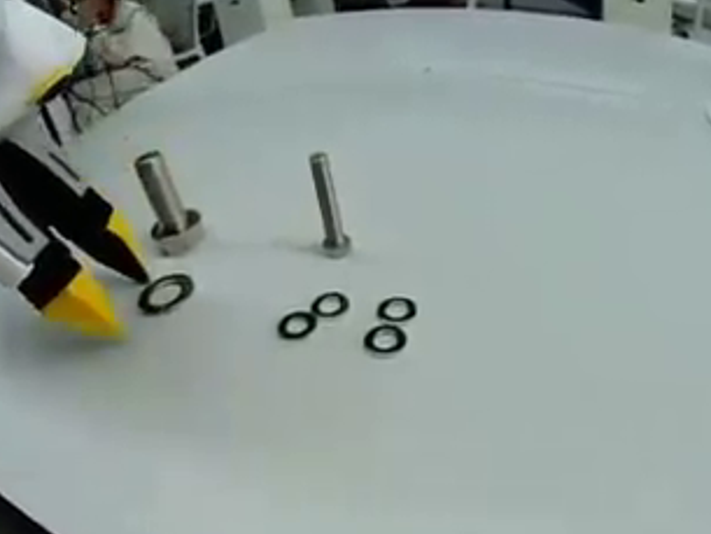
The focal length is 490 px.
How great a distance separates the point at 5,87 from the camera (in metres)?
0.158

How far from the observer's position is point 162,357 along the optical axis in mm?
235

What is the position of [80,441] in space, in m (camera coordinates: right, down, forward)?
(-0.131, 0.079, 0.196)

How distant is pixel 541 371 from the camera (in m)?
0.199

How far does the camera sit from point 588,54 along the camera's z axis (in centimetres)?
63.4

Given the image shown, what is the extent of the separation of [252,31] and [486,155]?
3.412 metres

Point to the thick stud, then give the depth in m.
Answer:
(164, 194), 0.295 m

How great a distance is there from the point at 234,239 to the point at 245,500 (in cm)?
18.7

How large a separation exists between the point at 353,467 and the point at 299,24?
1.104 meters

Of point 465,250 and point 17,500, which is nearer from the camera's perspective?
point 17,500

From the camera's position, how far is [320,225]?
1.028ft

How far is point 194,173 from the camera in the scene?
1.365ft

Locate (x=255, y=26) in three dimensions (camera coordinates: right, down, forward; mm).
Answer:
(-651, -1776, 3214)

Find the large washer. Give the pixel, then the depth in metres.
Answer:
(166,292), 0.279 metres

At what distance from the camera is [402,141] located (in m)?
0.404

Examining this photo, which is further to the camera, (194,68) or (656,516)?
(194,68)

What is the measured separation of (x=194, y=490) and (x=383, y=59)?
2.026ft

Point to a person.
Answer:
(113, 36)

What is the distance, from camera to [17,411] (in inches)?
8.56

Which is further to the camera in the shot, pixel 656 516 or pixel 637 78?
pixel 637 78
